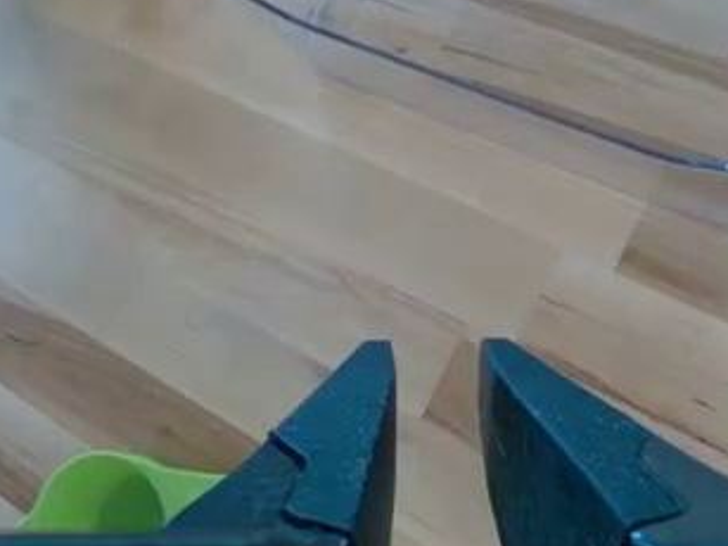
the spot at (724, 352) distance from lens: 29.9 centimeters.
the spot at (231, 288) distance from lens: 36.2 centimeters.
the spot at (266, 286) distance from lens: 35.8 centimeters.
